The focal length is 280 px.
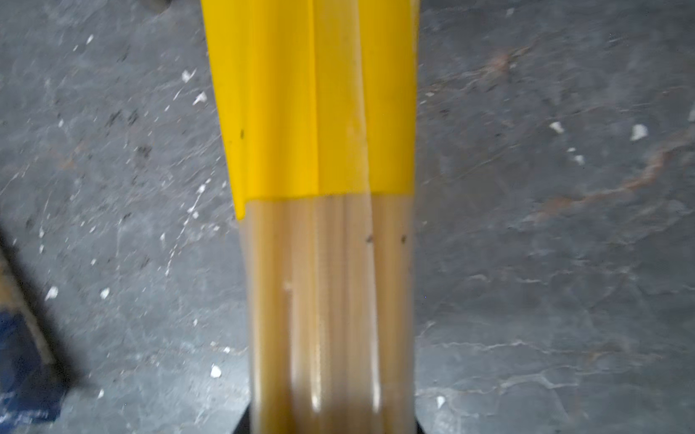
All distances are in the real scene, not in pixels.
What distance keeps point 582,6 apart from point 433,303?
0.717 ft

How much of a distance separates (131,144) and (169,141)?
37 millimetres

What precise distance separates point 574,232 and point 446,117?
10.8cm

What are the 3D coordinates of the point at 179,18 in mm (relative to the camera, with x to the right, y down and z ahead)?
(-148, -164, 239)

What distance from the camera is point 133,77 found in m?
0.238

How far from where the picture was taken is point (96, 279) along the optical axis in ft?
0.720

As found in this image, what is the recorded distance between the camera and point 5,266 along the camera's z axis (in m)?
0.219

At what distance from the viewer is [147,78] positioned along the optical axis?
0.774 ft

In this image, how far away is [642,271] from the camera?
185 millimetres

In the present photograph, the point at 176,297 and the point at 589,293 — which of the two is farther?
the point at 176,297

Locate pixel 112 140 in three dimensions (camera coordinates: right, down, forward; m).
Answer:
(-0.204, -0.063, 0.233)

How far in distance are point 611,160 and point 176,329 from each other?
323 millimetres

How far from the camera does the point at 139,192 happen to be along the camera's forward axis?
0.736ft

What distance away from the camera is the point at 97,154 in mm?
233

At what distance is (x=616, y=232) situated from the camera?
0.620ft

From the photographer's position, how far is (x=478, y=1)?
215 millimetres

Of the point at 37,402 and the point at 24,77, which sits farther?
the point at 24,77

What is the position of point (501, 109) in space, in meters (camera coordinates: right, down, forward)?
(0.106, -0.070, 0.204)

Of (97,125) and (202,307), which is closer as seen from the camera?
(202,307)

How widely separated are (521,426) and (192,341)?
0.228 meters
